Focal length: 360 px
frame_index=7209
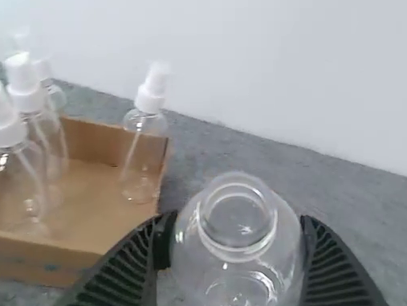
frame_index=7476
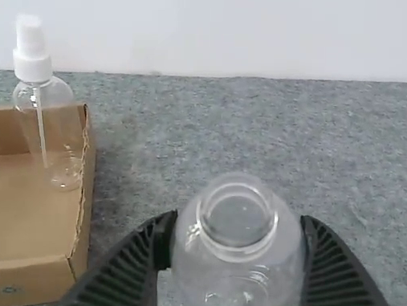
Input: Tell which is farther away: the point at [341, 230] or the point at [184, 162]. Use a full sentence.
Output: Of the point at [341, 230] and the point at [184, 162], the one with the larger depth is the point at [184, 162].
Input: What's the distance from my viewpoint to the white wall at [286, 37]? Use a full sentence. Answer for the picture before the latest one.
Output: The range from the camera to the white wall at [286, 37] is 19 inches.
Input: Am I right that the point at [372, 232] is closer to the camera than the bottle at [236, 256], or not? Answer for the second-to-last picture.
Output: no
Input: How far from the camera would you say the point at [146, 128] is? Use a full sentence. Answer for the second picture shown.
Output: The camera is separated from the point at [146, 128] by 17 inches.
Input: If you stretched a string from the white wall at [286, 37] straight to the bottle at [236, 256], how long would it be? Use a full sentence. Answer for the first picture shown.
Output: The estimated distance from the bottle at [236, 256] to the white wall at [286, 37] is 17 inches.
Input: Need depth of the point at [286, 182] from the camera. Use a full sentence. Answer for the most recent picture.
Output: The point at [286, 182] has a depth from the camera of 15 inches.
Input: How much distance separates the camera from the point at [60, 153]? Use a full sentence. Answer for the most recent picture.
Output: The point at [60, 153] lies at roughly 13 inches from the camera.
